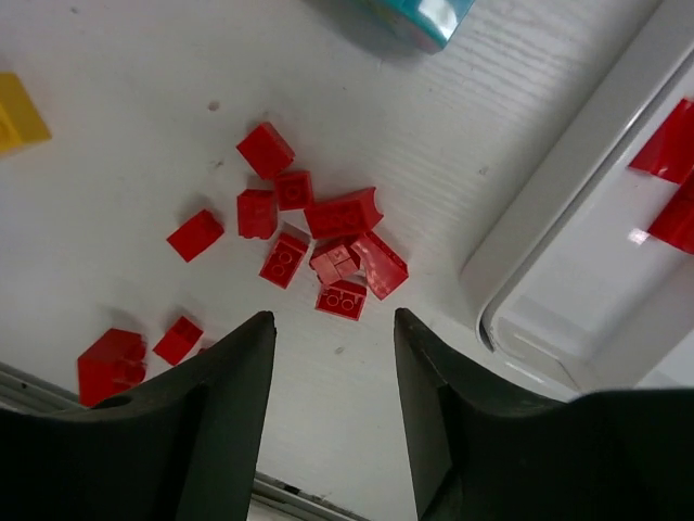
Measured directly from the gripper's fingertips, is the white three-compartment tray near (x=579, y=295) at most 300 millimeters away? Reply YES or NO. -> YES
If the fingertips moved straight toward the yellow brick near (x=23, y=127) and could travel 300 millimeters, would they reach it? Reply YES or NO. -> YES
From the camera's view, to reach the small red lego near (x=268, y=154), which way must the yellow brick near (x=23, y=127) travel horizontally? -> right
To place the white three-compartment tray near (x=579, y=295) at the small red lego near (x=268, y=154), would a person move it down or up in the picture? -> up
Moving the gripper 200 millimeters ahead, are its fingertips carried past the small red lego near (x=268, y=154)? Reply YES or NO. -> YES
